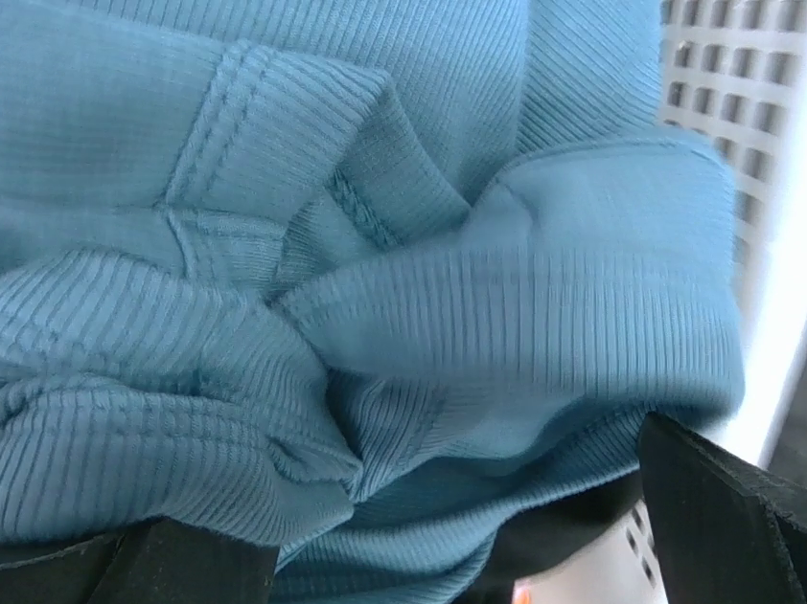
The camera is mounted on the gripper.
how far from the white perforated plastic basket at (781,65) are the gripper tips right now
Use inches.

4.2 in.

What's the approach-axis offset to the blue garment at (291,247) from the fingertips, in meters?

0.010 m.

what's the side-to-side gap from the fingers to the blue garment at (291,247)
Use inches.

1.3 in to the left.

